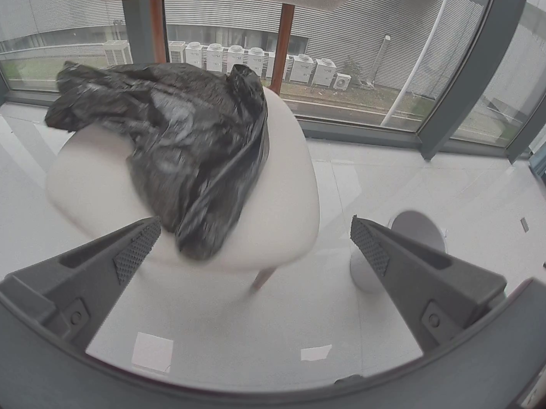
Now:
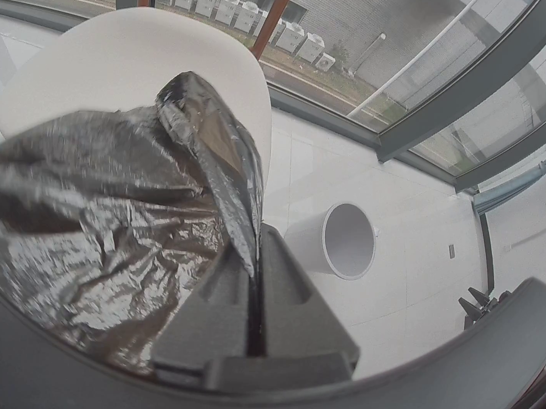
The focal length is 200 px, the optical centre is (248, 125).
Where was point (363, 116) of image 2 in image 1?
[395, 121]
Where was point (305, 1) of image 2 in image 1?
[304, 30]
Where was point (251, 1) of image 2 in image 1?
[255, 46]
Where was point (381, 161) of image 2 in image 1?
[427, 159]
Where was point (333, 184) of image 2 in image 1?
[386, 198]
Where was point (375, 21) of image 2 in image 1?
[375, 26]
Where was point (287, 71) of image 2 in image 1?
[308, 101]
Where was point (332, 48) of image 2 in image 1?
[344, 65]
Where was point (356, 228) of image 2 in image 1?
[422, 234]
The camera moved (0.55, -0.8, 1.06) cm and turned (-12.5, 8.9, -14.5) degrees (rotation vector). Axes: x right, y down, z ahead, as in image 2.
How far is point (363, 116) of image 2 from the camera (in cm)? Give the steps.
Match in image 1: (395, 121)
Lens distortion: too large to triangulate
Depth by eye: about 105.2 cm
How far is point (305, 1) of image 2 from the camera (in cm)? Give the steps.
Match in image 1: (304, 30)
Lens distortion: too large to triangulate
Depth by eye: about 63.8 cm
